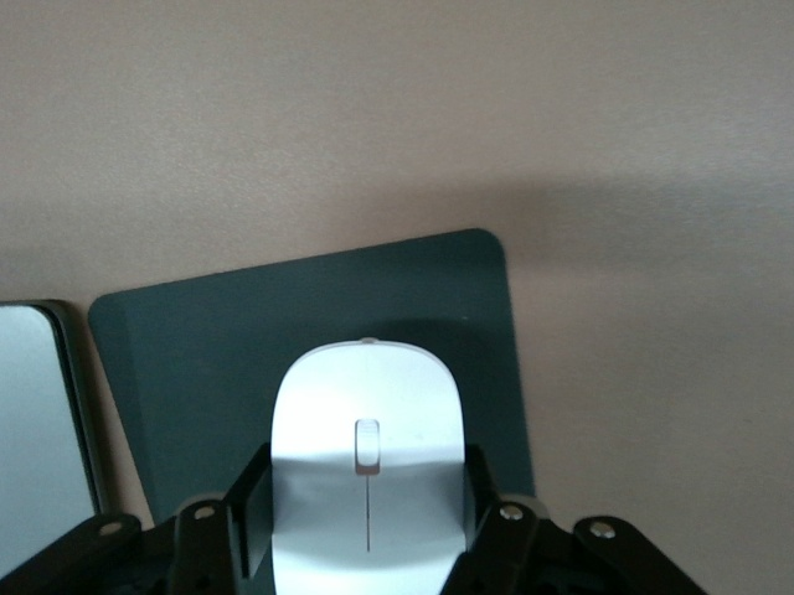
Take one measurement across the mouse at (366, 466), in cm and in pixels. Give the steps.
True span ~ 5.4 cm
Edge pixels: (273, 468), (464, 465)
Apparent span = sqrt((464 - 273)**2 + (468 - 465)**2) = 191 px
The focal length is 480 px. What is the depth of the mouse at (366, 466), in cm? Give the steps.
Distance = focal length * true span / apparent span = 480 * 5.4 / 191 = 13.6 cm
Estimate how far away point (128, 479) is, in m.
0.20
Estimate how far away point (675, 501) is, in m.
0.20
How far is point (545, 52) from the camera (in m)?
0.16
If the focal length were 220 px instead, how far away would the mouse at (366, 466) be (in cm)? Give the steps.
Distance = focal length * true span / apparent span = 220 * 5.4 / 191 = 6.2 cm
